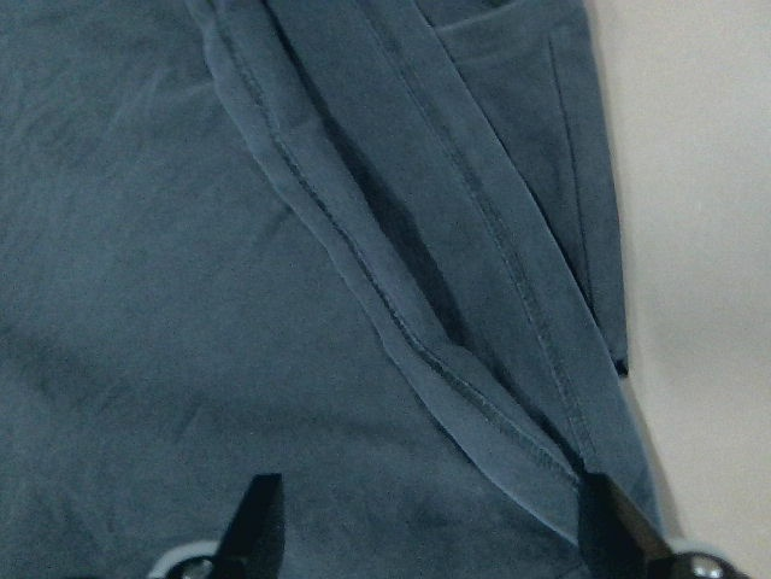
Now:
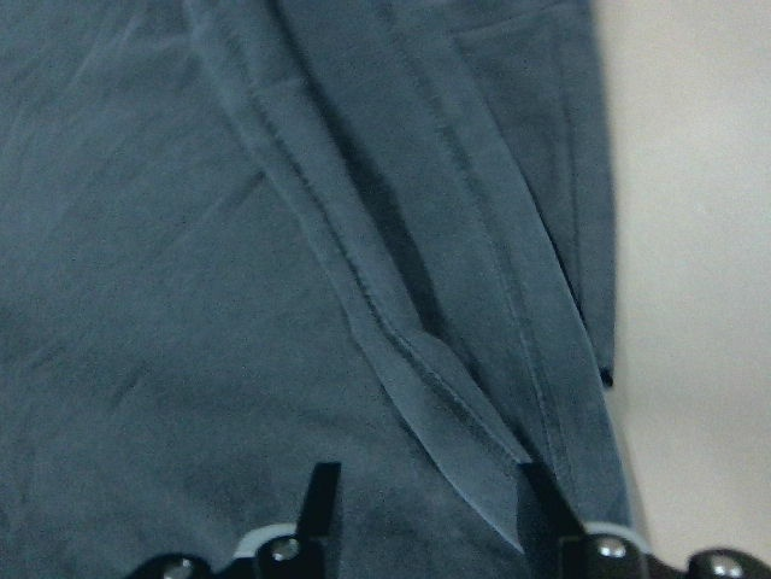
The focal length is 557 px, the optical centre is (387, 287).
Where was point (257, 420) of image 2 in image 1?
[309, 435]
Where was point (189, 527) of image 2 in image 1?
hidden
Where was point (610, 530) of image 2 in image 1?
on the gripper
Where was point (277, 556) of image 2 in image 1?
on the gripper
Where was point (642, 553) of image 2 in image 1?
on the gripper
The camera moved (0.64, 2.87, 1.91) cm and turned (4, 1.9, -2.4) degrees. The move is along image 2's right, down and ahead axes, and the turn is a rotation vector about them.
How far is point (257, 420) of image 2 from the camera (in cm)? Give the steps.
Same point in image 1: (309, 435)
Lens distortion: small
With the camera's turn undone = (309, 435) rotated by (-4, -1.9, 2.4) degrees = (281, 475)
Shift in y = 475 - 420 = 55 px
Pixels from centre = 475 - 287 = 188 px
Depth = (focal length * move down - pixels from centre * move ahead) / shift = (557 * 2.87 - 188 * 1.91) / 55 = (1598.59 - 359.08) / 55 = 1239.51 / 55 = 22.5 cm
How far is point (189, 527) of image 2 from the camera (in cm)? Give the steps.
Same point in image 1: hidden, so can't triangulate
Depth ~ 22.1 cm
